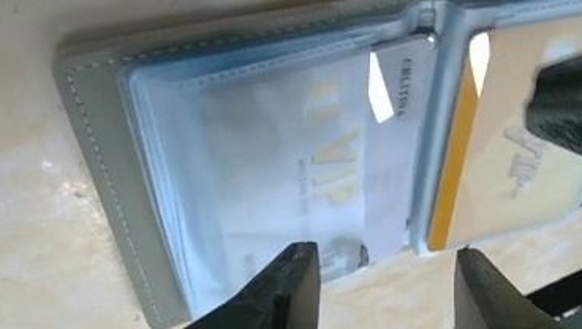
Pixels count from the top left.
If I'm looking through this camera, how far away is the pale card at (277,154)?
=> 16.4cm
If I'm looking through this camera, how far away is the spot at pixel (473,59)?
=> 15.9cm
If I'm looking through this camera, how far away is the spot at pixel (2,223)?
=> 17.2cm
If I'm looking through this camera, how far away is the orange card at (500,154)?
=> 18.5cm
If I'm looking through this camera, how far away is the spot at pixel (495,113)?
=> 17.2cm
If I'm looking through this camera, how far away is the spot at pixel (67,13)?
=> 13.7cm
